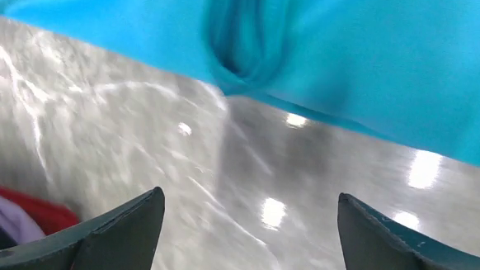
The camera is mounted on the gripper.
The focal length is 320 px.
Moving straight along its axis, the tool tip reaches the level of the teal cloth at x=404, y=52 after 9 cm.
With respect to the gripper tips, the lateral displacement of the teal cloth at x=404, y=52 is 9 cm right.
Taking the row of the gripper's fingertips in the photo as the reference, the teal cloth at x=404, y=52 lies above it.
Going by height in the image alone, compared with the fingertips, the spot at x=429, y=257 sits lower.
